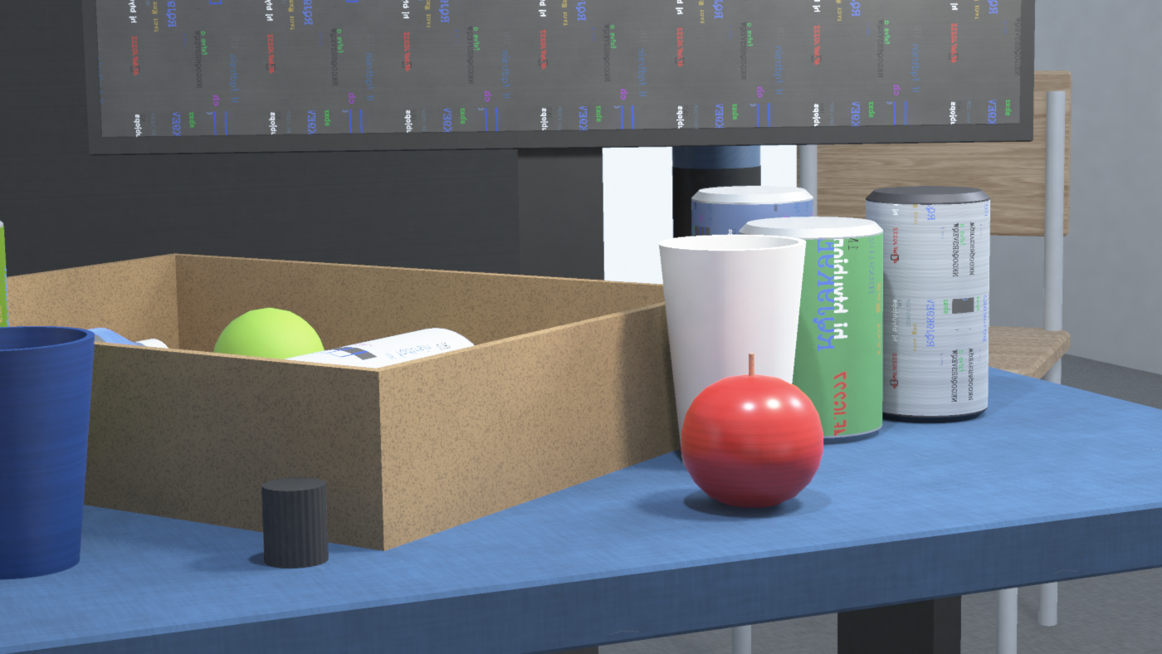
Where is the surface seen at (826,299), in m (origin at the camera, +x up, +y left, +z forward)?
(0.014, -0.123, 1.068)

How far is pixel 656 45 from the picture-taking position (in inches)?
53.43

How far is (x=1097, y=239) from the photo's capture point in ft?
18.843

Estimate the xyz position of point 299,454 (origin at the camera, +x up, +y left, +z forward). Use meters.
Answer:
(-0.054, 0.119, 0.896)

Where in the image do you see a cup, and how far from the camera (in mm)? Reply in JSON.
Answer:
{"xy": [729, 309], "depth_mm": 997}

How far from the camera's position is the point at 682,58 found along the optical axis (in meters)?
1.358

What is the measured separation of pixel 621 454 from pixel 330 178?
2.701 ft

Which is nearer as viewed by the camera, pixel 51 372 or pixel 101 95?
pixel 51 372

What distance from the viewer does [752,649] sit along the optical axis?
10.450ft

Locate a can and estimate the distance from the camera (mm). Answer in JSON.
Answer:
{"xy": [934, 301], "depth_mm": 1120}

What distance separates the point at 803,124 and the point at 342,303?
32.4 centimetres

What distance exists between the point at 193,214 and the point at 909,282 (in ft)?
2.641

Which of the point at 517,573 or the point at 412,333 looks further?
the point at 412,333

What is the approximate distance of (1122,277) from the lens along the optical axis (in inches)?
222.79

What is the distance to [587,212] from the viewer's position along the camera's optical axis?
1.383 m

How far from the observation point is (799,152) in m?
3.332

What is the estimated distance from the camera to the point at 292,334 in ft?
3.707

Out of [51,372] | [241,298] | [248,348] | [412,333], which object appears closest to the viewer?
[51,372]

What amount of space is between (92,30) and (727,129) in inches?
16.18
